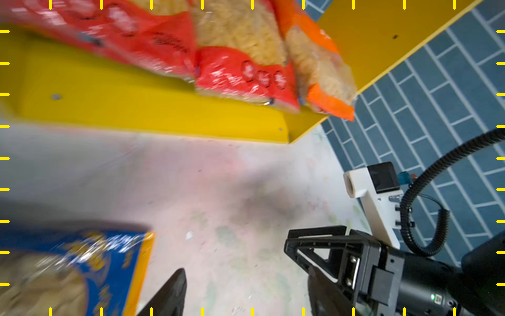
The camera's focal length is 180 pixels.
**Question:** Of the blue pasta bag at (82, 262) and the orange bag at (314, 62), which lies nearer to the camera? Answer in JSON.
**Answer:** {"estimate": "blue pasta bag"}

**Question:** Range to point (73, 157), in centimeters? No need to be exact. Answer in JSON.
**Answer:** {"estimate_cm": 24}

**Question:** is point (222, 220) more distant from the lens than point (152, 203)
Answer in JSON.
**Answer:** {"estimate": true}

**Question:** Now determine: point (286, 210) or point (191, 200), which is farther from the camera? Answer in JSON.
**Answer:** {"estimate": "point (286, 210)"}

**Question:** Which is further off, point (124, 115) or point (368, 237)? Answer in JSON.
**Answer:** {"estimate": "point (124, 115)"}

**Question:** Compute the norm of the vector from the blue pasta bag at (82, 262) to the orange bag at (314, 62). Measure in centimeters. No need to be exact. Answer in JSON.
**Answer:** {"estimate_cm": 38}

